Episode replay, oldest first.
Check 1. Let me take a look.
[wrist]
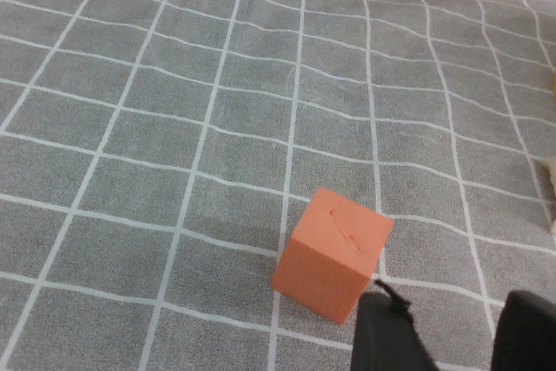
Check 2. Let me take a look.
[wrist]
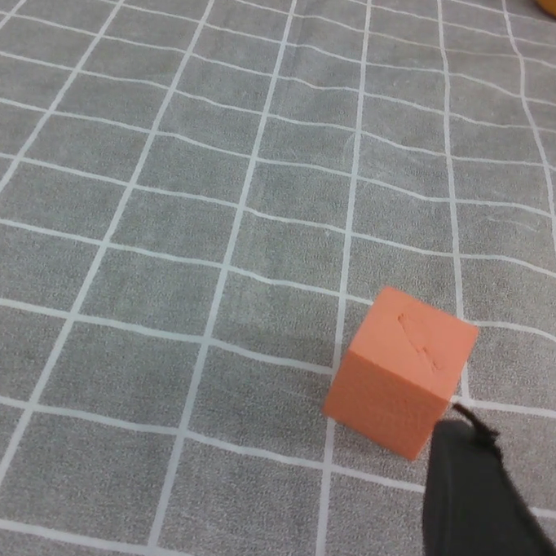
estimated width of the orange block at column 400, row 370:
0.034 metres
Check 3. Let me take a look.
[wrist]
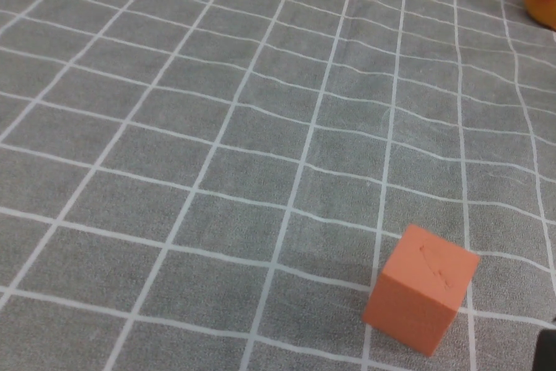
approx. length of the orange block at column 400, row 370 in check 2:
0.048 metres
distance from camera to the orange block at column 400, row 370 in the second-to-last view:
0.225 metres
